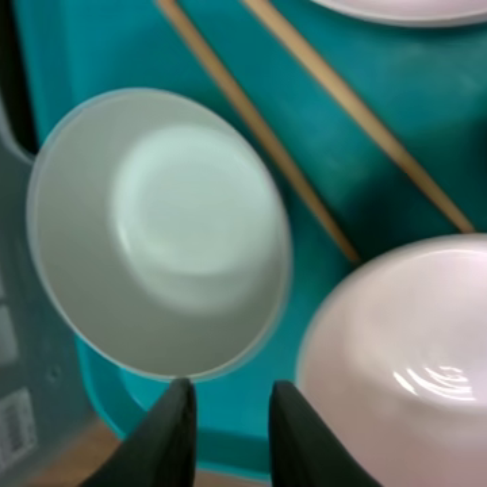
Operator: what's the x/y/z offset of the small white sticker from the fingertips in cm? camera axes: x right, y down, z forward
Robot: -10.6, 4.9, 11.4
